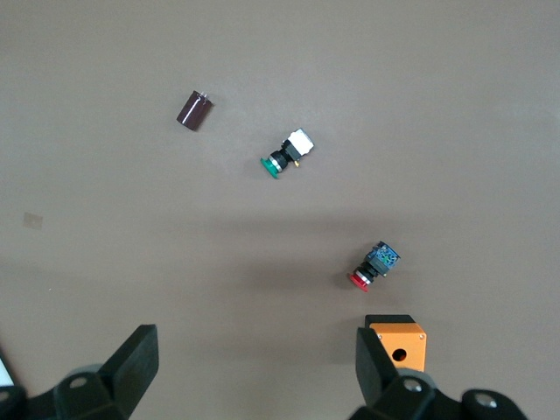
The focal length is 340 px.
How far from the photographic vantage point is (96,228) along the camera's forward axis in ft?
1.782

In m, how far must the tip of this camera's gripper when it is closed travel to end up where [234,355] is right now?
0.457

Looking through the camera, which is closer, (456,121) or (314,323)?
(456,121)

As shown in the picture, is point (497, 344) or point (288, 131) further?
point (497, 344)

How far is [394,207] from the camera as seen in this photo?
21.07 inches

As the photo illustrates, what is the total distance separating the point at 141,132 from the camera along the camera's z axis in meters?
0.520

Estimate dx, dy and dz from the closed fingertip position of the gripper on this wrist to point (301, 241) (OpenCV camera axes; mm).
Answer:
(42, -11, 380)

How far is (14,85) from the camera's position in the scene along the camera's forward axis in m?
0.511

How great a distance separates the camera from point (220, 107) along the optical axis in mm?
514

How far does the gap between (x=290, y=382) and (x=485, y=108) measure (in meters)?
0.544

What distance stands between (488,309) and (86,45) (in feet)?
2.497

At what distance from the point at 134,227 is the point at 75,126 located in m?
0.178

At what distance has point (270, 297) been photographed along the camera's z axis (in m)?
0.559

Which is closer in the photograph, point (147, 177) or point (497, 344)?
point (147, 177)

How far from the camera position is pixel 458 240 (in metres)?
0.542

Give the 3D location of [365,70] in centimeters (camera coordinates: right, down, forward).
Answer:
(12.4, -21.1, 50.4)

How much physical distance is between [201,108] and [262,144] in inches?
4.08

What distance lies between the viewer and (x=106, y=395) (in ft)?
0.352

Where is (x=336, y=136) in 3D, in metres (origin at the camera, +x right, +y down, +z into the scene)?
(0.083, -0.115, 0.519)

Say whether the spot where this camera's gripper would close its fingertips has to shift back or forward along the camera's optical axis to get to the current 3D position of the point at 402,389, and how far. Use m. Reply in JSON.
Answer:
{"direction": "back", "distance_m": 0.062}

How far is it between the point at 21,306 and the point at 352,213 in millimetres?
572

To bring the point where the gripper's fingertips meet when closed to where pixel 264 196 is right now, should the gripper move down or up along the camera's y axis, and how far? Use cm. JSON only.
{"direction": "up", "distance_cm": 8.3}

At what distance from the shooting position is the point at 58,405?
0.098m

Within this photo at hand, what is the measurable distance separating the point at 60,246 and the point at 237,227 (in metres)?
0.292

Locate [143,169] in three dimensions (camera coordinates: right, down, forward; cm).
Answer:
(-21.6, -6.6, 52.8)
